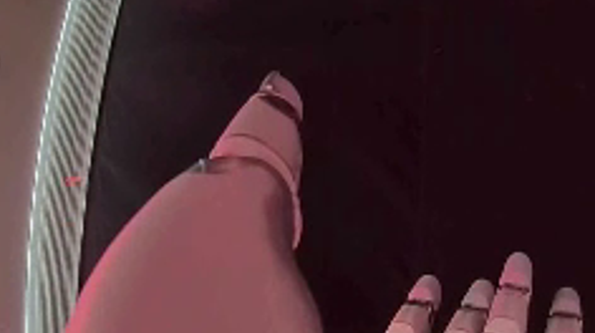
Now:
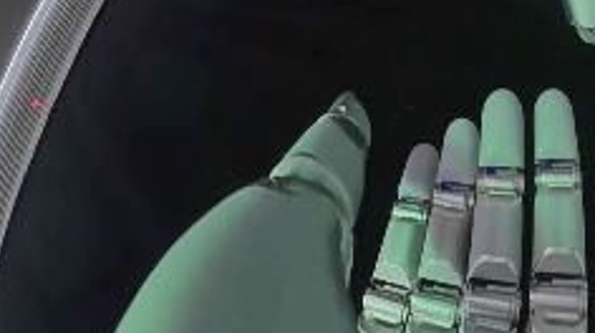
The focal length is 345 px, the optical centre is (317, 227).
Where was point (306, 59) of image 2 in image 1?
[320, 38]
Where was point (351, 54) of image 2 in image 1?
[365, 16]
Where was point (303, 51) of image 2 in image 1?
[315, 31]
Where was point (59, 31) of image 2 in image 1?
[74, 103]
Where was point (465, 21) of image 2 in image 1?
out of view
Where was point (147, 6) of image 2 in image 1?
[151, 44]
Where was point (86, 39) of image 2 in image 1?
[103, 98]
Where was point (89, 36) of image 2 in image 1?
[104, 95]
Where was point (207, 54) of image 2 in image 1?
[221, 69]
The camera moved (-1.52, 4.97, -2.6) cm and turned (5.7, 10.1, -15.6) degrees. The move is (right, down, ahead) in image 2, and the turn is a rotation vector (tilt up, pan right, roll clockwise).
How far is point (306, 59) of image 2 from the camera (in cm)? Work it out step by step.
In image 1: (320, 38)
Lens distortion: too large to triangulate
Depth by eye ~ 74.8 cm
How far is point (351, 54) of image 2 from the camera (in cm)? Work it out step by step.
In image 1: (365, 16)
Lens distortion: too large to triangulate
Depth by eye ~ 72.1 cm
